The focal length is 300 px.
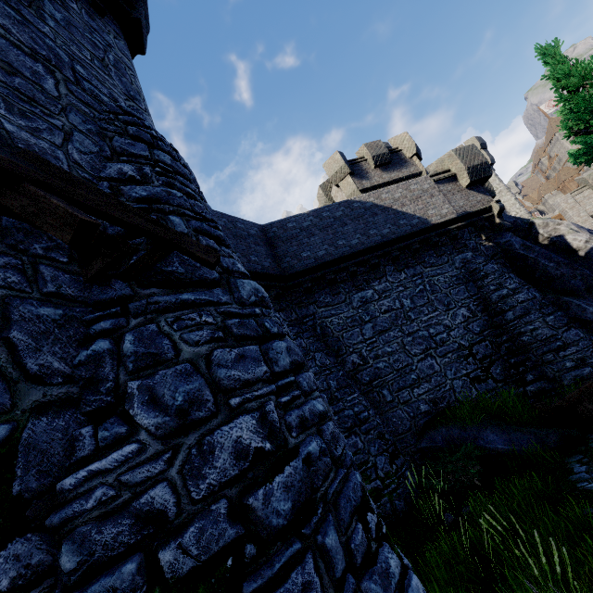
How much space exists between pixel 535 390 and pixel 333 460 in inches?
414

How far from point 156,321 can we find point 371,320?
942 centimetres

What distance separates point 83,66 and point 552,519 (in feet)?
37.5

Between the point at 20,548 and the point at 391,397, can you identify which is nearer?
the point at 20,548

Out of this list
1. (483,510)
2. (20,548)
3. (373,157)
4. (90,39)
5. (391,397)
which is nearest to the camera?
(20,548)

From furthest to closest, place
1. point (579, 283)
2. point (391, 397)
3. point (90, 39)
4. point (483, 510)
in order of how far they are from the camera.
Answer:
point (579, 283) → point (391, 397) → point (90, 39) → point (483, 510)

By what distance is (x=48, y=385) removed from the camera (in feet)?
7.74

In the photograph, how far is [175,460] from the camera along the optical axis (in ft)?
7.68

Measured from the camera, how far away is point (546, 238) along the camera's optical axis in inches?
530

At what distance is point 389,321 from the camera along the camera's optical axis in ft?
37.6

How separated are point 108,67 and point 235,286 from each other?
19.2 feet

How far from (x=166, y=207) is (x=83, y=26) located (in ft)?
16.9

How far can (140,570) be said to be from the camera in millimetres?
1996

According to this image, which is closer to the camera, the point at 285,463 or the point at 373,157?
the point at 285,463

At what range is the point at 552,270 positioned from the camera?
1175cm

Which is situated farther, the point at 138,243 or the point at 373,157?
the point at 373,157

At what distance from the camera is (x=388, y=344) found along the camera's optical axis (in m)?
11.1

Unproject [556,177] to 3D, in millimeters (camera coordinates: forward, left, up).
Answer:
(65438, -57360, 26277)

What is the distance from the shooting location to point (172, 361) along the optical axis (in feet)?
9.13

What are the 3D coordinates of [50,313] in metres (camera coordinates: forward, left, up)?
(2.65, 2.20, -0.15)

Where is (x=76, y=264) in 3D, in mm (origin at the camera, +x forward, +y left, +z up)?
(3125, 2319, 337)

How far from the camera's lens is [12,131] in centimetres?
328

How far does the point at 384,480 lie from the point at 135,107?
10.6 meters
